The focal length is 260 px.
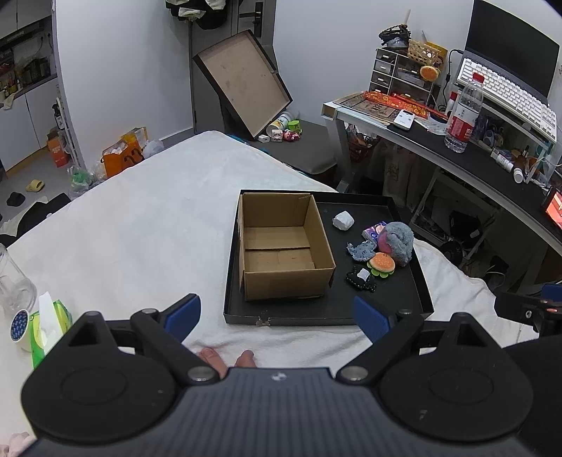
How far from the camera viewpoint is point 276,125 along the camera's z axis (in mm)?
1019

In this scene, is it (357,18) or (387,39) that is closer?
(387,39)

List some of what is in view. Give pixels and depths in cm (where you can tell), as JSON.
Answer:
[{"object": "tissue pack", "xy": [46, 327]}, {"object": "glass jar", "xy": [14, 281]}, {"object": "empty open cardboard box", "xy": [281, 246], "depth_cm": 56.4}, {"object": "grey plush", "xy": [399, 243], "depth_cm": 52.4}, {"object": "open flat box", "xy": [242, 81], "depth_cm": 93.0}, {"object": "burger plush", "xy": [382, 263], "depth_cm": 52.6}]

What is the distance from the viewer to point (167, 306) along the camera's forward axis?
456 mm

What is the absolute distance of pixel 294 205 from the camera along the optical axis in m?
0.569

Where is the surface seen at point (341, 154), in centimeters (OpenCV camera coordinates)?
(21.3, -27.1, 83.7)

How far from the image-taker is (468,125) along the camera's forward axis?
470mm

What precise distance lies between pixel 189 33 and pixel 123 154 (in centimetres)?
99.5

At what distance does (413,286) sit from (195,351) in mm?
471

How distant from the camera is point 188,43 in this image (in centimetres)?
142.3

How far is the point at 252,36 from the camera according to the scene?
3.016ft

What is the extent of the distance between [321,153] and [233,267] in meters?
0.627

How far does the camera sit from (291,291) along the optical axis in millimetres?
449

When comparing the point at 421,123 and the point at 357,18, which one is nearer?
the point at 421,123

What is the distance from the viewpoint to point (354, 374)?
0.192ft

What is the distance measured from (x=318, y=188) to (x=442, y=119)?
1.616ft

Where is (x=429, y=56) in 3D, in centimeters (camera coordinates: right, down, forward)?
(50.1, -59.5, 60.9)

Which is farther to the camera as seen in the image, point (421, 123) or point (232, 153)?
point (232, 153)
